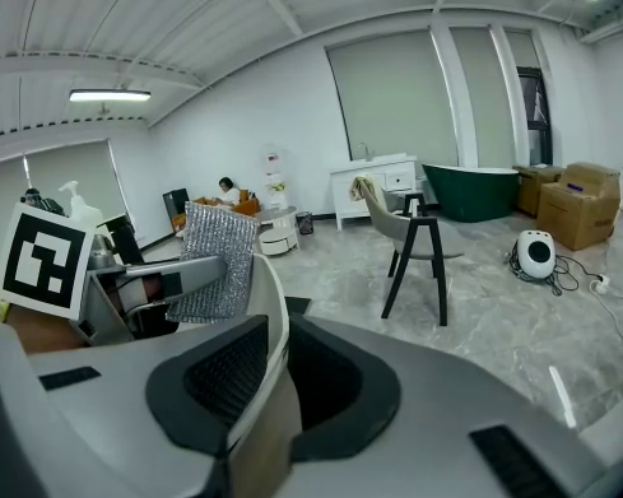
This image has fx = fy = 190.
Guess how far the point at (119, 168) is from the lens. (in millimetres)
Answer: 2488mm
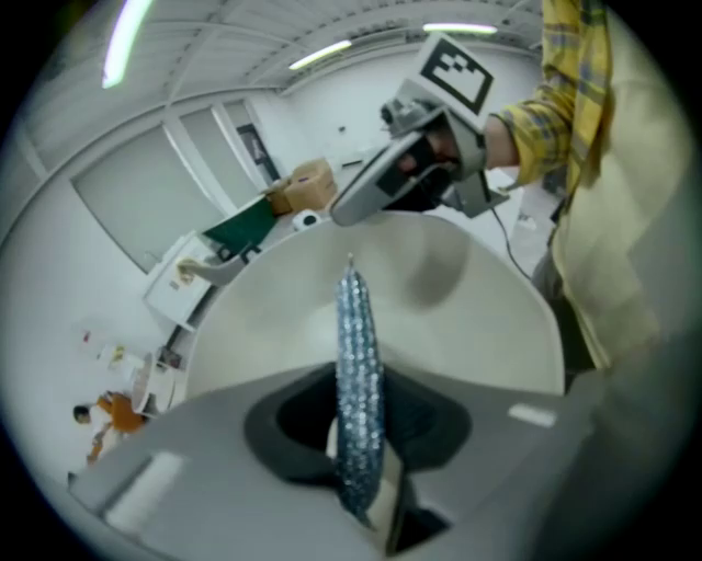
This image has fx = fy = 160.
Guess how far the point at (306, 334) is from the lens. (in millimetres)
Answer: 215mm
